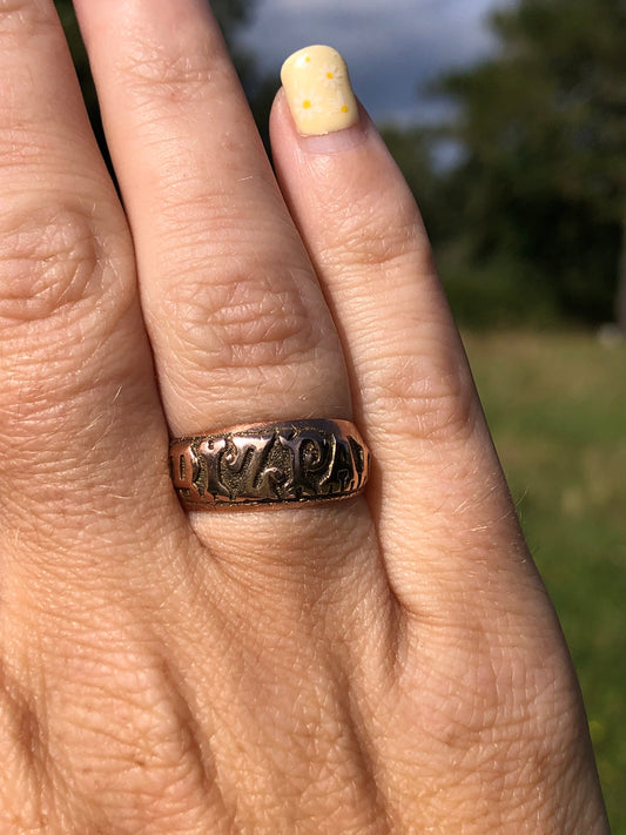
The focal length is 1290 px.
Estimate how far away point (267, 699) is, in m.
0.132
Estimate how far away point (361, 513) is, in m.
0.138
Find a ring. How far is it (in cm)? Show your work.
Location: (270, 464)
Edge pixels: (172, 471), (369, 457)
Apparent size = √((369 - 172)² + (471 - 457)²) = 197 px
Actual size ≈ 2.0 cm
Depth = focal length × actual size / apparent size = 1290 × 2.0 / 197 = 13.1 cm
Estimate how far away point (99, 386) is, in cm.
12.9
